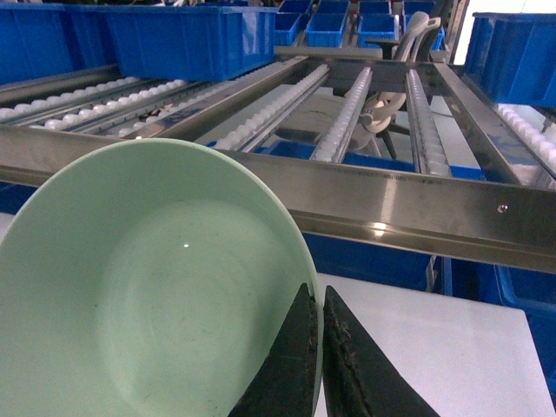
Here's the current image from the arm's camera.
**Question:** Find how much deeper the point at column 375, row 306 is than the point at column 360, row 351 in this image. Give it in inches. Format: JSON
**Answer:** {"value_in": 15.5}

**Question:** Camera-to-green bowl located at column 148, row 287 range in inches? Format: JSON
**Answer:** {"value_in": 5.9}

**Question:** Roughly how much farther back than the point at column 56, row 281 is the point at column 248, row 85 in inches? Format: JSON
**Answer:** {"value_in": 25.8}

**Question:** What is the depth value of the point at column 73, row 68 in inches? Format: JSON
**Answer:** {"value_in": 36.3}

**Question:** I need to know: is the point at column 420, row 339 nearer the camera than the point at column 89, row 350 is? Format: JSON
**Answer:** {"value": false}

**Question:** How far does the point at column 56, row 281 sit from the green bowl located at column 148, row 287 in inches? Format: JSON
**Answer:** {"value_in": 1.4}

